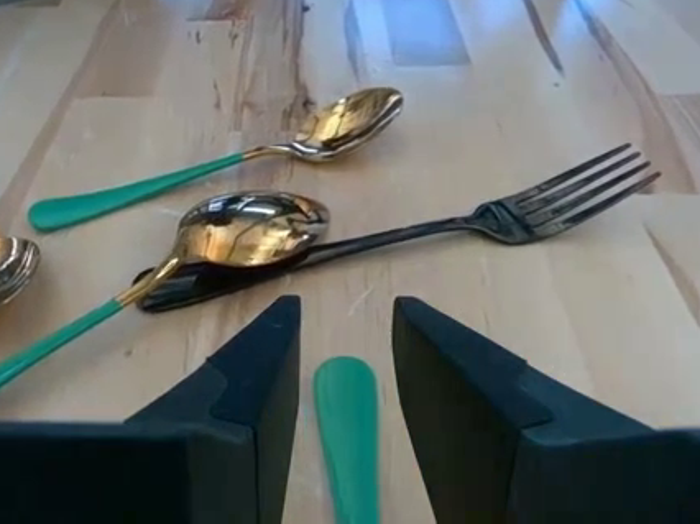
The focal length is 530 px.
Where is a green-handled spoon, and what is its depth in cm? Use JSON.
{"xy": [355, 119], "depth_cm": 24.7}
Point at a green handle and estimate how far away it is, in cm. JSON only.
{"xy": [344, 381], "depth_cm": 17.2}
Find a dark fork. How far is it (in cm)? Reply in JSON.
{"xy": [528, 217], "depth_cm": 21.6}
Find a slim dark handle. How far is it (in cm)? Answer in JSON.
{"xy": [202, 283], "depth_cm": 19.8}
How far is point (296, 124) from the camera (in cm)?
26.8
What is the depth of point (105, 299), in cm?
20.0
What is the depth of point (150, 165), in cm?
24.9
